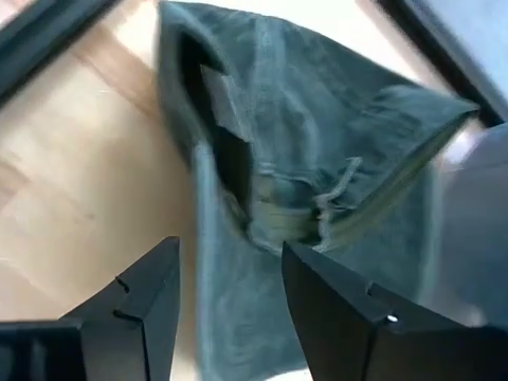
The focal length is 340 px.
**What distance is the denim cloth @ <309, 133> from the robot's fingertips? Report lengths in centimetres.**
My estimate: 14.4 centimetres.

